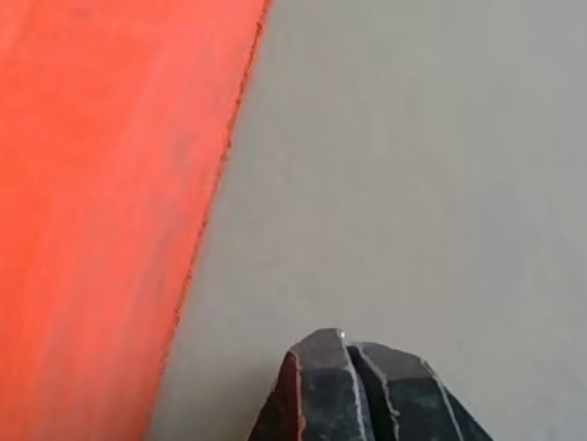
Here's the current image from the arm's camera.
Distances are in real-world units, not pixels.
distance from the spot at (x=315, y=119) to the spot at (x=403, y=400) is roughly 66 millimetres
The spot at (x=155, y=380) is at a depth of 100 millimetres.
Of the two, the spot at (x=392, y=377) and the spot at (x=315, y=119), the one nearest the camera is the spot at (x=392, y=377).
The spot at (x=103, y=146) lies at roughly 122 millimetres from the camera.
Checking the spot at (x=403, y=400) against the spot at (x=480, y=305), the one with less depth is the spot at (x=403, y=400).
